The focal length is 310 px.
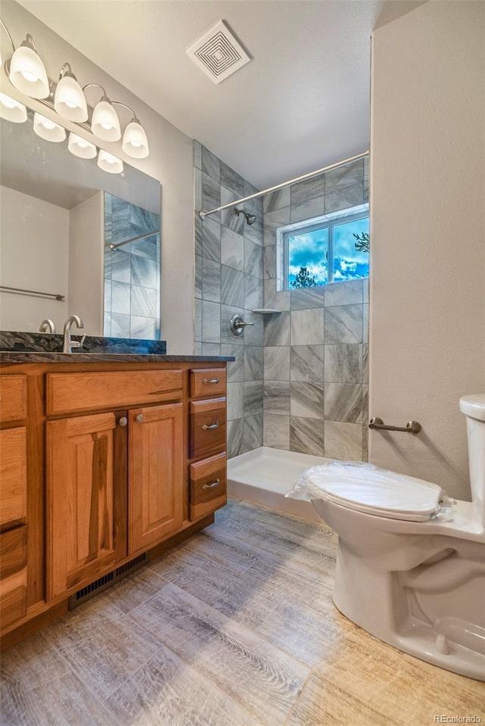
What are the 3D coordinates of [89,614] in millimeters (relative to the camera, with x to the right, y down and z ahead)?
(-530, 873, 1085)

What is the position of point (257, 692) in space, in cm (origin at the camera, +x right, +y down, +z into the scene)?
(4, 88, 83)

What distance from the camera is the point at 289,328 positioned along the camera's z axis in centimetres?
267

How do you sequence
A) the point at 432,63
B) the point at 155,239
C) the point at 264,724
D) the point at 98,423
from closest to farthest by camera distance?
the point at 264,724, the point at 98,423, the point at 432,63, the point at 155,239

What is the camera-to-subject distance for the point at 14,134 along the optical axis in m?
1.35

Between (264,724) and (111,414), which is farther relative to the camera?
(111,414)

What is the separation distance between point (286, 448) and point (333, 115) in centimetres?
238

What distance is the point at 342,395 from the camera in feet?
7.84

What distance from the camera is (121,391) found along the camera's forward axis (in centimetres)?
115

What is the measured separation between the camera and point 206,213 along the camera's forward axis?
2.17 metres

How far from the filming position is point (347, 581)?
1.08m

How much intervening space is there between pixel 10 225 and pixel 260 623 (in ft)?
6.00

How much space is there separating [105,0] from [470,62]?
1.51 m

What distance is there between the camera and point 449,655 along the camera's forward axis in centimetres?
92

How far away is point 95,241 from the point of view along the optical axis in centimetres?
162

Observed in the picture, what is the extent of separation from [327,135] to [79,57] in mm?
1496

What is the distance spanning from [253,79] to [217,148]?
609 millimetres

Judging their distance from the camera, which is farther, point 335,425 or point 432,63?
point 335,425

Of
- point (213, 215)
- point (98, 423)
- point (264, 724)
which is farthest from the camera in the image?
point (213, 215)

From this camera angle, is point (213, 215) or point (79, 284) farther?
point (213, 215)

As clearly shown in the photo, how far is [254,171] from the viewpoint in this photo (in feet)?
8.32

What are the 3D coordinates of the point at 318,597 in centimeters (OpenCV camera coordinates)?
(28, 88, 117)

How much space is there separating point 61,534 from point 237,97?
90.1 inches
